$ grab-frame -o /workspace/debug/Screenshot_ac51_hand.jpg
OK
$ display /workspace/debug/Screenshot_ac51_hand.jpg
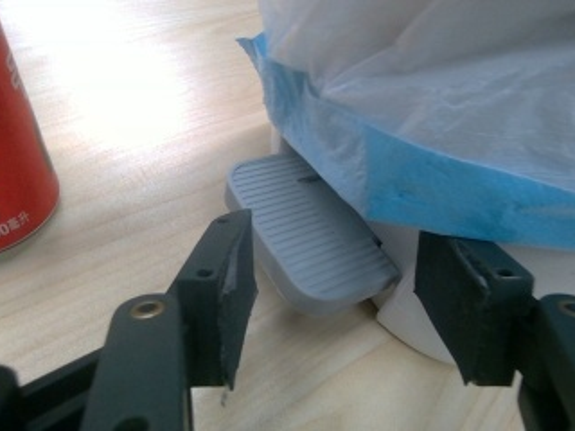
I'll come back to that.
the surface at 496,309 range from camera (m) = 0.070
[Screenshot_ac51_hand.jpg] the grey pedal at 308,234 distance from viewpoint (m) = 0.129
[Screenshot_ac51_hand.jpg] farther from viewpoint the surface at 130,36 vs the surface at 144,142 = surface at 130,36
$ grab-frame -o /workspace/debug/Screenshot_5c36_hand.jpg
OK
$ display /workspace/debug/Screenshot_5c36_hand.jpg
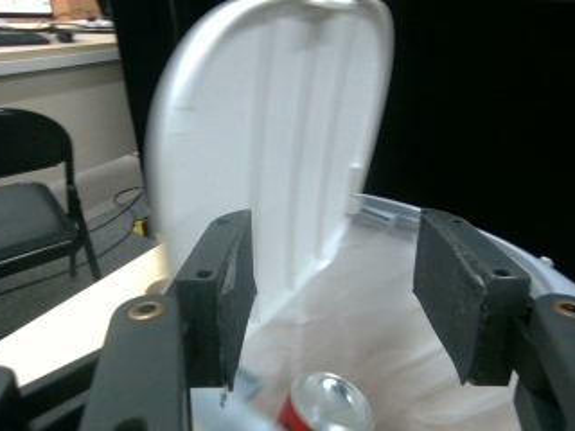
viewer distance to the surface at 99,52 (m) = 1.488
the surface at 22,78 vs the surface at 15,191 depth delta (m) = 0.185
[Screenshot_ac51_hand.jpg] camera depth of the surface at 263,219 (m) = 0.133
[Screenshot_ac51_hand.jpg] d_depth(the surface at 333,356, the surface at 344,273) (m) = 0.027
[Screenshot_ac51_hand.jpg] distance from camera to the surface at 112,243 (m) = 0.155
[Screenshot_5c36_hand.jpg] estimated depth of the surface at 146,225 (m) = 1.732
